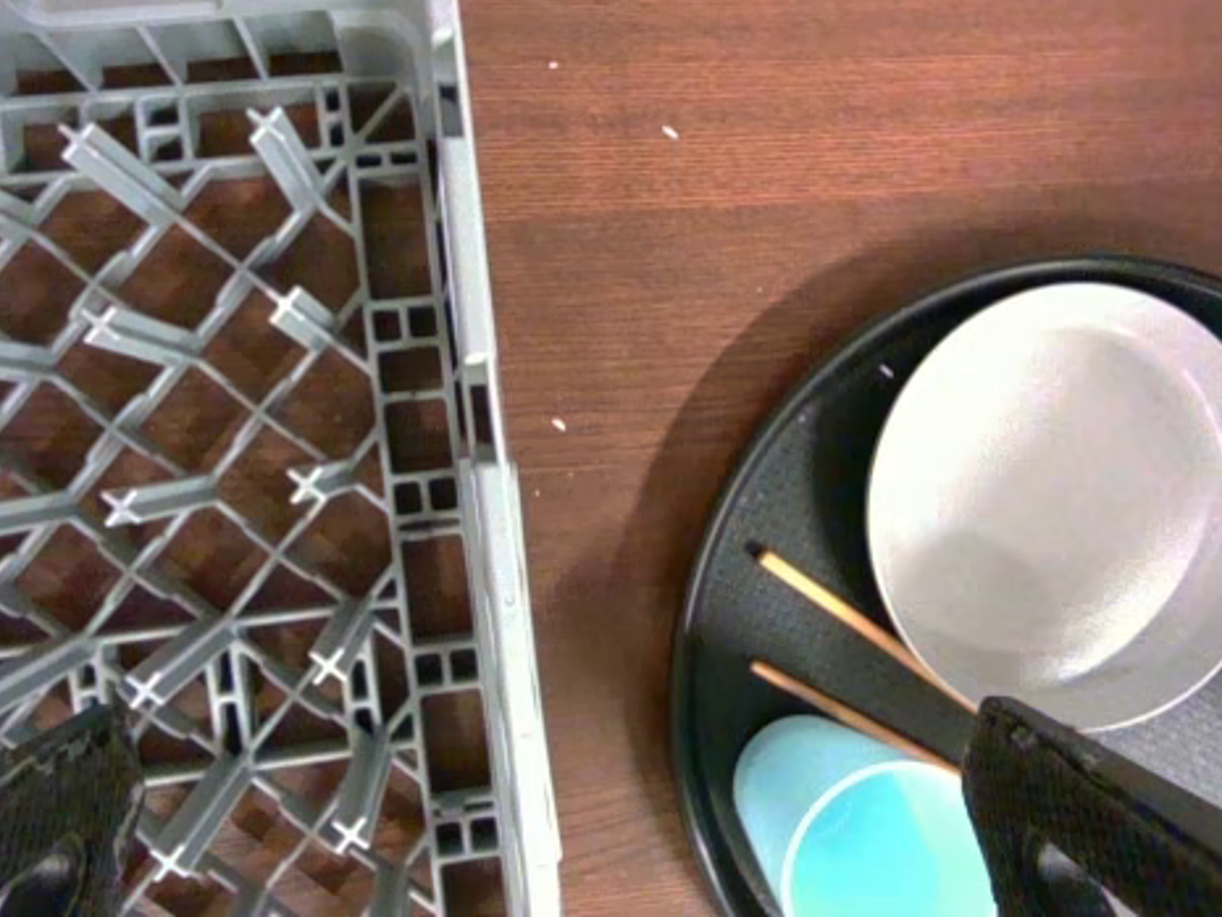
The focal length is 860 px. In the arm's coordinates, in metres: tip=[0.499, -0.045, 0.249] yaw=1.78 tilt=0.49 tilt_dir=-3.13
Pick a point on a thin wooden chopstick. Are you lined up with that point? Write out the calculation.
Thin wooden chopstick: at (771, 560)
Where the gripper would land: (501, 573)
Error right in the image ≈ 0.115 m
Error up in the image ≈ -0.007 m
Image right, in the arm's axes = (cos(yaw), sin(yaw)) = (cos(1.78), sin(1.78)) = (-0.208, 0.978)
Image up, in the arm's axes = (-sin(yaw), cos(yaw)) = (-0.978, -0.208)
Move = error right × image right + error up × image up = 0.115 × (-0.208, 0.978) + (-0.007) × (-0.978, -0.208) = (-0.017, 0.114) m
Goal = tip + move = (0.499, -0.045) + (-0.017, 0.114) = (0.482, 0.069) m
Distance to move = √((-0.017)² + 0.114²) = 0.115 m
Lined up (within 0.02 m)? 0.115 ≥ 0.02, so no
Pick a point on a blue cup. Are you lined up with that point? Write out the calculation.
Blue cup: at (858, 849)
Where the gripper would land: (501, 573)
Error right in the image ≈ 0.138 m
Error up in the image ≈ -0.113 m
Image right, in the arm's axes = (cos(yaw), sin(yaw)) = (cos(1.78), sin(1.78)) = (-0.208, 0.978)
Image up, in the arm's axes = (-sin(yaw), cos(yaw)) = (-0.978, -0.208)
Move = error right × image right + error up × image up = 0.138 × (-0.208, 0.978) + (-0.113) × (-0.978, -0.208) = (0.082, 0.158) m
Goal = tip + move = (0.499, -0.045) + (0.082, 0.158) = (0.581, 0.113) m
Distance to move = √(0.082² + 0.158²) = 0.178 m
Lined up (within 0.02 m)? 0.178 ≥ 0.02, so no
